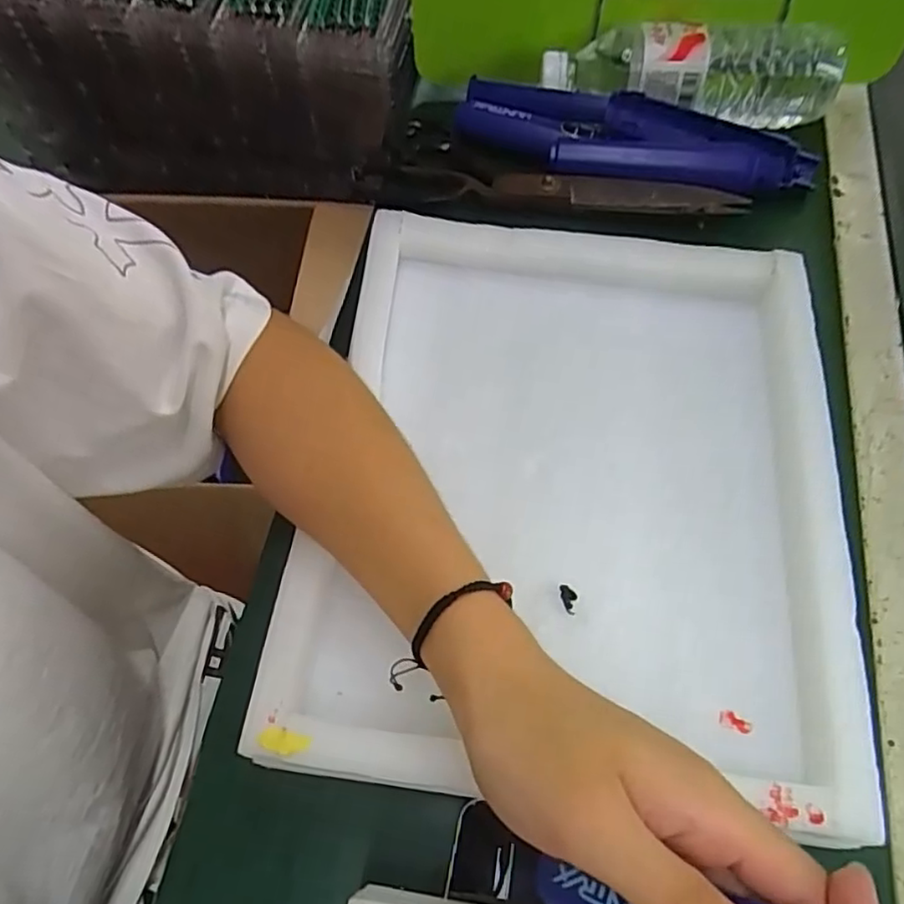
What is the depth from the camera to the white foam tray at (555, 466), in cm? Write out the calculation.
Edge pixels: (239, 736), (875, 736)
Actual span across the line of sight: about 37.2 cm
Span in the image = 875 - 239 = 636 px
Focal length: about 630 px
Distance from the camera = focal length * actual span / span in the image = 630 * 37.2 / 636 = 36.8 cm
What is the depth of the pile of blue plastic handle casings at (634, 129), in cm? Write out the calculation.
Edge pixels: (454, 115), (819, 161)
Actual span across the line of sight: about 28.4 cm
Span in the image = sqrt((819 - 454)^2 + (161 - 115)^2) = 368 px
Distance from the camera = focal length * actual span / span in the image = 630 * 28.4 / 368 = 48.6 cm
